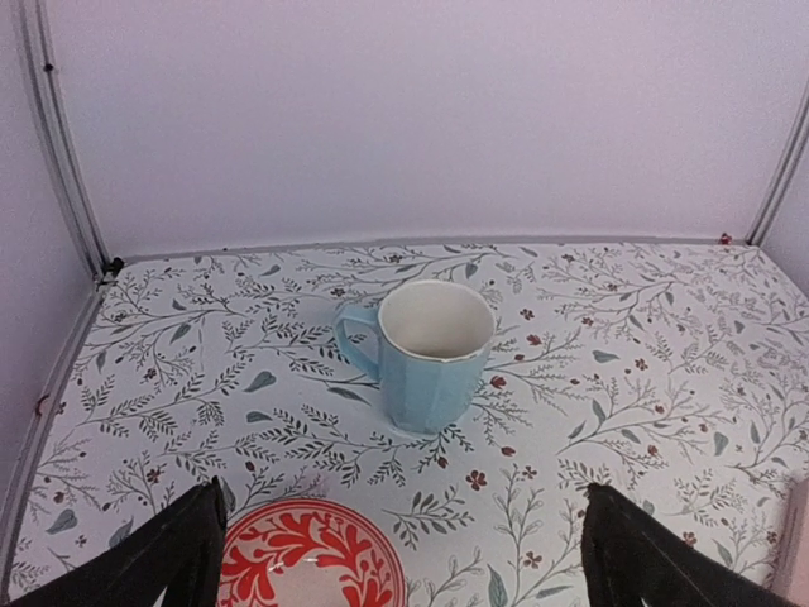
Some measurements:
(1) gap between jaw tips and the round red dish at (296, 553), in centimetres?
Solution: Approximately 20.7 cm.
